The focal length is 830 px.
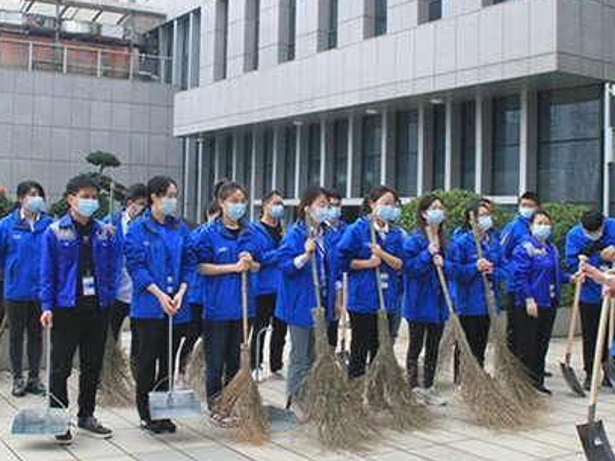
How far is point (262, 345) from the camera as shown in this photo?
8577 millimetres

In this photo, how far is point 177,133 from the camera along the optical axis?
24.6 meters

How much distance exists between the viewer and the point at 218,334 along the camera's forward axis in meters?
6.15

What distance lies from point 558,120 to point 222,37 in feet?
40.4

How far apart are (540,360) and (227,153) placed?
18.5m

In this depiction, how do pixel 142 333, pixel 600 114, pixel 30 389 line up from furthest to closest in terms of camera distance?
pixel 600 114 > pixel 30 389 > pixel 142 333

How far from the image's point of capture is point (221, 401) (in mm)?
6046

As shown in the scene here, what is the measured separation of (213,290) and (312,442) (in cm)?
129

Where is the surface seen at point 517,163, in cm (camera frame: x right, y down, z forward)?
(411, -130, 1653)

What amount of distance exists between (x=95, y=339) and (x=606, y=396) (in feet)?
15.8

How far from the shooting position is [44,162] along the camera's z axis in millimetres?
24465

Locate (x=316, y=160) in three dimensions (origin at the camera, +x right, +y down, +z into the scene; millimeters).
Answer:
(236, -1833, 21977)

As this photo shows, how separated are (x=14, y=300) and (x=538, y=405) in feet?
15.0

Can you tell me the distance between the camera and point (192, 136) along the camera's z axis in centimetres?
2514

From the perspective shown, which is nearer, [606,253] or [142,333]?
[142,333]

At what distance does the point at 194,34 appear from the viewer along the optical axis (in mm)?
26421

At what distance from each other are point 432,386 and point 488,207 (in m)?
1.84

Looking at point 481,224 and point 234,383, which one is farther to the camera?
point 481,224

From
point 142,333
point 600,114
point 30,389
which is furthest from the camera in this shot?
point 600,114

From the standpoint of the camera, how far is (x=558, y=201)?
15.7 meters

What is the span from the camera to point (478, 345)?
7723 mm

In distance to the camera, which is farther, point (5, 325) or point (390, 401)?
point (5, 325)

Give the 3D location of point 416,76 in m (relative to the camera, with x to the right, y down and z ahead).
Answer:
(2.16, -3.06, 16.65)
